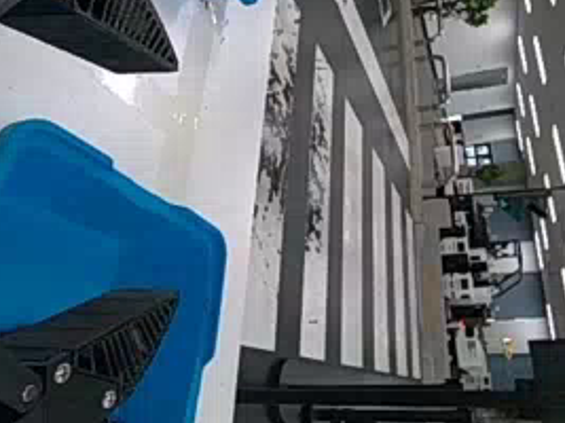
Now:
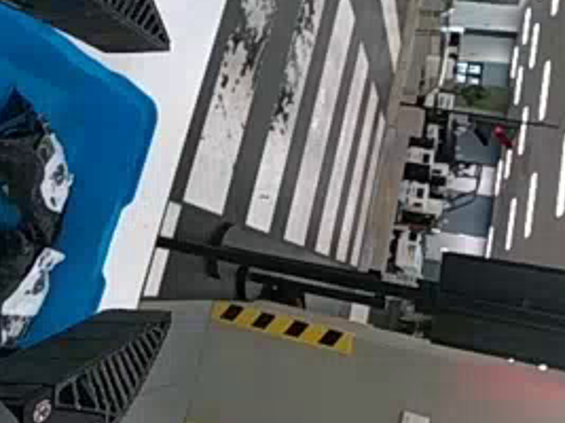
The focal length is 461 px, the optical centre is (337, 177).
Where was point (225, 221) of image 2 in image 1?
[278, 357]
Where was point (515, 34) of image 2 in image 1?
[512, 110]
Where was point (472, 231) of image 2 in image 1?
[529, 313]
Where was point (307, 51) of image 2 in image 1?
[326, 167]
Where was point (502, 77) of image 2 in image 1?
[512, 151]
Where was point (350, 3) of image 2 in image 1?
[354, 114]
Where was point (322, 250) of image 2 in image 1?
[382, 368]
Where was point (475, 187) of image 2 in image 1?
[518, 265]
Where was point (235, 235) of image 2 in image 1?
[292, 371]
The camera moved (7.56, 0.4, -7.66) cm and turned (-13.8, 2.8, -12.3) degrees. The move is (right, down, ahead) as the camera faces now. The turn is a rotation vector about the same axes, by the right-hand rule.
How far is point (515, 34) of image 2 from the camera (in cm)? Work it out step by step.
Match in image 1: (512, 110)
Lens distortion: small
With the camera's turn undone = (512, 110) rotated by (13.8, -2.8, 12.3) degrees = (518, 33)
Parallax in x = 518 - 515 = 3 px, too small to triangulate
Depth by eye ≈ 973.8 cm
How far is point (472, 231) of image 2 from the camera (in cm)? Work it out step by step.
Match in image 1: (529, 313)
Lens distortion: small
With the camera's turn undone = (529, 313) rotated by (13.8, -2.8, 12.3) degrees = (475, 230)
Parallax in x = 475 - 472 = 3 px, too small to triangulate
Depth by eye ≈ 949.9 cm
